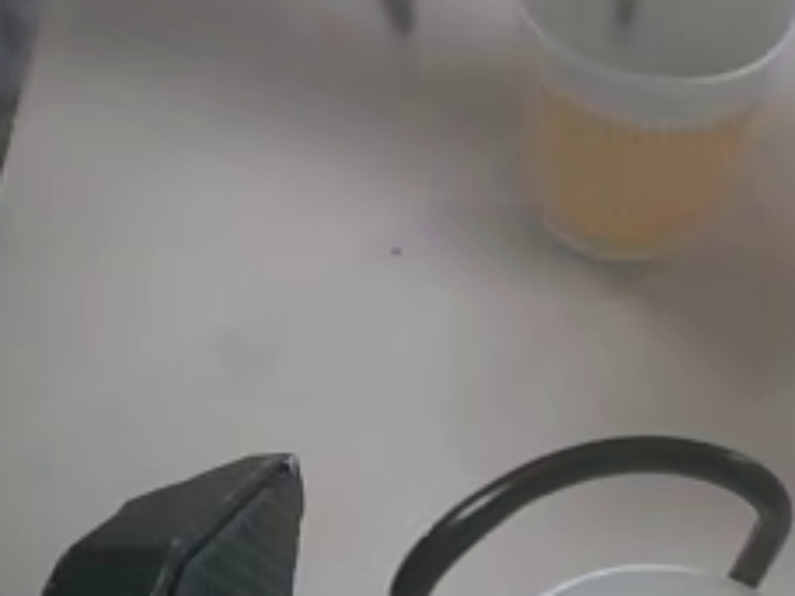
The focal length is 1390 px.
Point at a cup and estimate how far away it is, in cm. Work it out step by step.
Pixel: (639, 109)
Opposite edges: (530, 73), (777, 52)
Span in pixels = √((777 - 530)² + (73 - 52)²) = 248 px
Real span ≈ 5.9 cm
Depth = focal length × real span / span in pixels = 1390 × 5.9 / 248 = 33.1 cm
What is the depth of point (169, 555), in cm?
7.9
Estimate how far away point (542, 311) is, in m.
0.381
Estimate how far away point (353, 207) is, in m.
0.393
